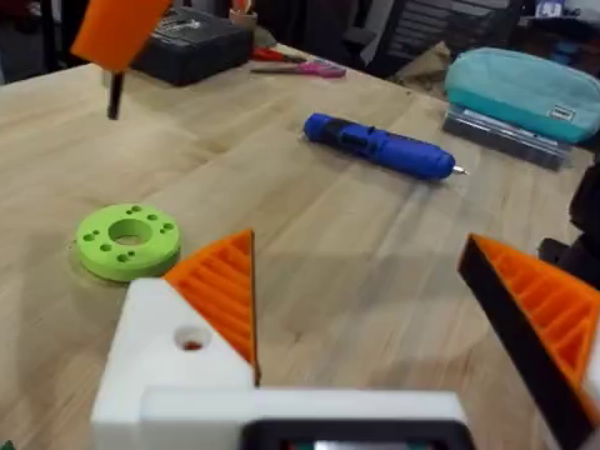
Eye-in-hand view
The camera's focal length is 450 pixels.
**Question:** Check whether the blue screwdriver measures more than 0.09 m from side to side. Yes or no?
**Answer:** no

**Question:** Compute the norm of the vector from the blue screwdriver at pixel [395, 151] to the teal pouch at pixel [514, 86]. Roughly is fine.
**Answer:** 0.29 m

